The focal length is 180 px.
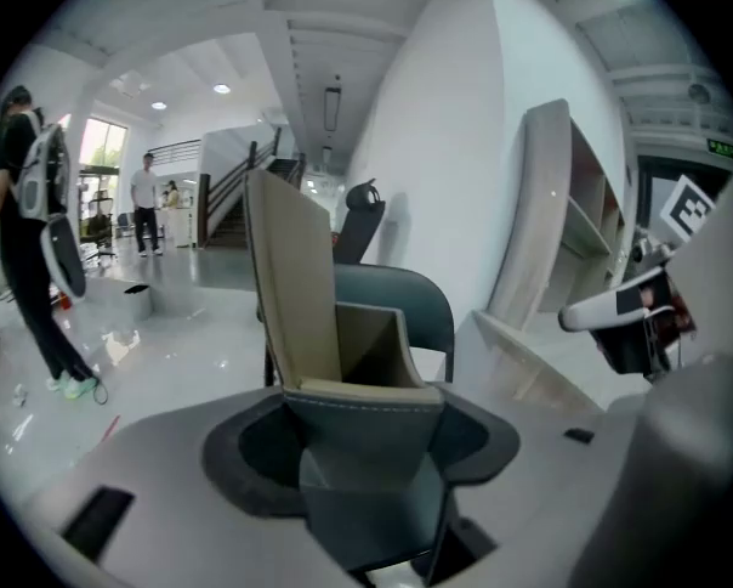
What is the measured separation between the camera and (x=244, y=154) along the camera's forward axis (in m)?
3.15

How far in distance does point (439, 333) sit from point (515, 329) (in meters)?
0.19

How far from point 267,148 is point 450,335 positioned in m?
6.17

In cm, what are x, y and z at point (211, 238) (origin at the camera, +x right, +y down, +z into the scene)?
(-284.0, -103.1, 271.1)

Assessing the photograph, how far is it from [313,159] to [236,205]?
2338 millimetres

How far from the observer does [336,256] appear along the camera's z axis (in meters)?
1.12

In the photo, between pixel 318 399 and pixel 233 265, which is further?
pixel 233 265

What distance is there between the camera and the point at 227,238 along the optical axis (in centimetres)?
281.3

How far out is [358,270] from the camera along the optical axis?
395mm

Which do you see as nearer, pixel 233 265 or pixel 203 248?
pixel 233 265

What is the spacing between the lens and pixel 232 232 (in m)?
2.89

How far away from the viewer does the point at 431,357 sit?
0.59 metres

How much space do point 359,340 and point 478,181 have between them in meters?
0.54

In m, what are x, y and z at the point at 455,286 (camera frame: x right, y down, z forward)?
(0.265, -0.024, 0.516)

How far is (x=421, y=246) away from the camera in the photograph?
705 mm

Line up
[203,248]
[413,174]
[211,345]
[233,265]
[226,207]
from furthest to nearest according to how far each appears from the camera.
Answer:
[226,207] → [203,248] → [233,265] → [211,345] → [413,174]

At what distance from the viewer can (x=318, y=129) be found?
275.1cm
